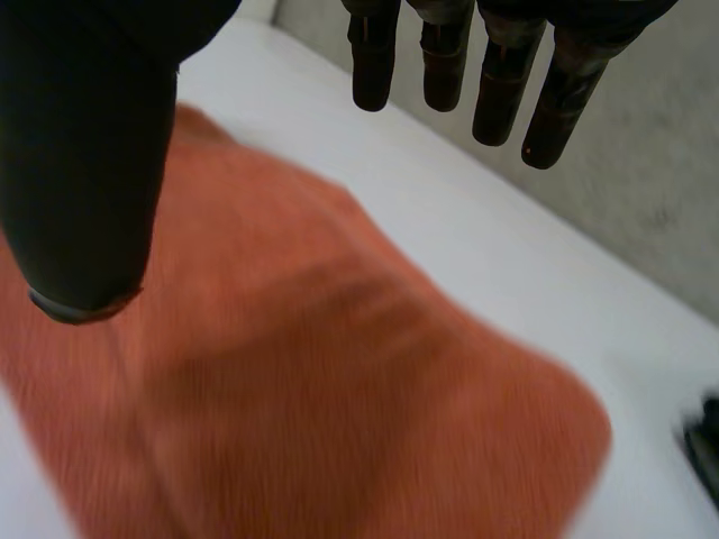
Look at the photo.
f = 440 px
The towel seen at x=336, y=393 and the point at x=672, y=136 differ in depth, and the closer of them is the towel seen at x=336, y=393.
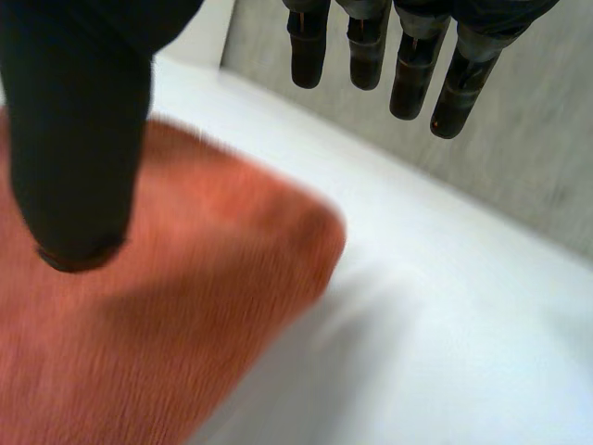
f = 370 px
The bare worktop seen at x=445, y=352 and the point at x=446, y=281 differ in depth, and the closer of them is the bare worktop seen at x=445, y=352.
